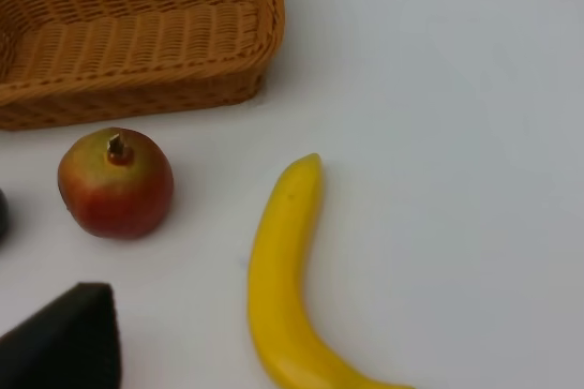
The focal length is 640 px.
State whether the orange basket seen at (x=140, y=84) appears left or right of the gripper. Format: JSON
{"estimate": "left"}

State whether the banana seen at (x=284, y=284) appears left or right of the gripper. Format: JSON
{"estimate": "left"}

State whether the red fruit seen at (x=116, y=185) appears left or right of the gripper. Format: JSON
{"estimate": "left"}

